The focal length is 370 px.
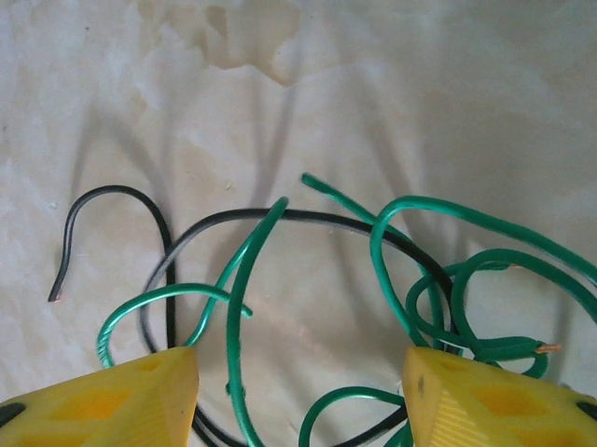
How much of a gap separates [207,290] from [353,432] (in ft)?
0.221

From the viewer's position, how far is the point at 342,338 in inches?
4.57

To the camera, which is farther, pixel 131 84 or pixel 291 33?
pixel 131 84

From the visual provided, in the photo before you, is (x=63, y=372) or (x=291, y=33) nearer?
(x=291, y=33)

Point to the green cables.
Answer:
(377, 237)

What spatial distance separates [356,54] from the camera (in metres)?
0.109

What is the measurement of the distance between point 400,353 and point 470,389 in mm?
40

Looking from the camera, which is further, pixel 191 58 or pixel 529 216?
pixel 191 58

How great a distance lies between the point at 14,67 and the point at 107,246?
112mm

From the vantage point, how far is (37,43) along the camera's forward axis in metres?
0.177

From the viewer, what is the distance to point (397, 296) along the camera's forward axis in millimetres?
108

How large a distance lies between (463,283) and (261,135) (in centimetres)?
7.8

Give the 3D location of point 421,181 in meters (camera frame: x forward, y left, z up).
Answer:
(0.103, -0.035, 0.013)

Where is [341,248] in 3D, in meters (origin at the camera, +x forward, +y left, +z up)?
(0.115, -0.013, -0.006)

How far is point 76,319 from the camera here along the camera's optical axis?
0.574 ft

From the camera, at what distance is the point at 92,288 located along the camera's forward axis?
0.552ft

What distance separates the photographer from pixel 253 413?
13.2 centimetres

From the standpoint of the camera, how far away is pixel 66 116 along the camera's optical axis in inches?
6.72
